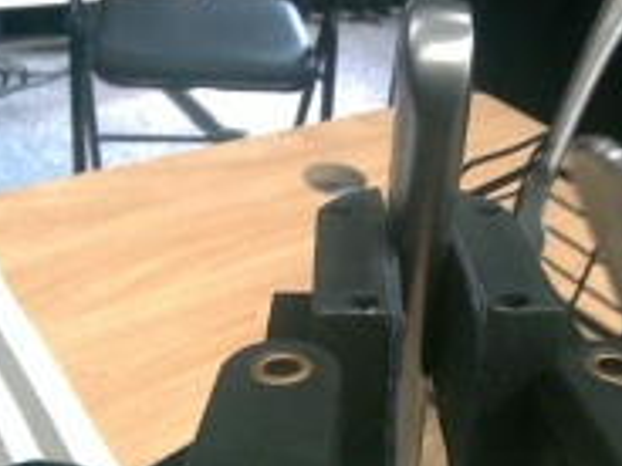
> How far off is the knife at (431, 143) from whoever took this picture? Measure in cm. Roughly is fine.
8
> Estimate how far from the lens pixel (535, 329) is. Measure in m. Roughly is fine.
0.08
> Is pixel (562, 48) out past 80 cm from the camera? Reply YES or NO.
YES
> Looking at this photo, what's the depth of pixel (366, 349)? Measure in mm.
78
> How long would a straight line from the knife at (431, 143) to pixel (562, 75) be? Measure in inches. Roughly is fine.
67
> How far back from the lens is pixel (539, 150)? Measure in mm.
351
